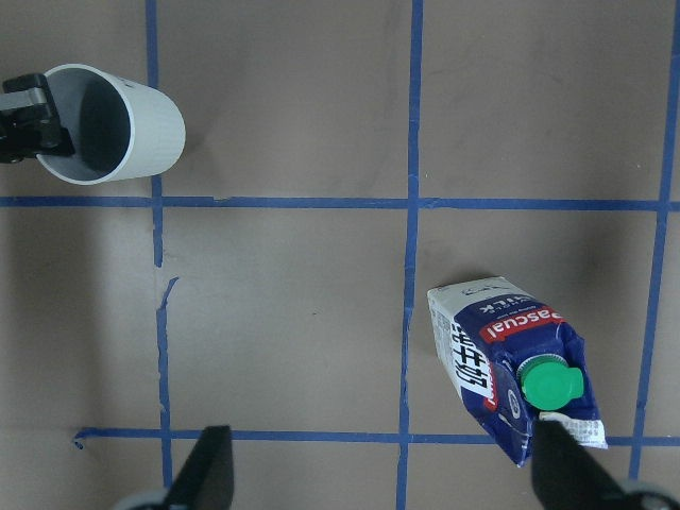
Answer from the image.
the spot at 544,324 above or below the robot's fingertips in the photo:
Above.
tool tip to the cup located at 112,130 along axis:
29.3 cm.
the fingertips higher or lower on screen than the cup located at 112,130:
Lower.
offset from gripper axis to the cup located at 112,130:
Left 21.7 cm and up 13.7 cm.
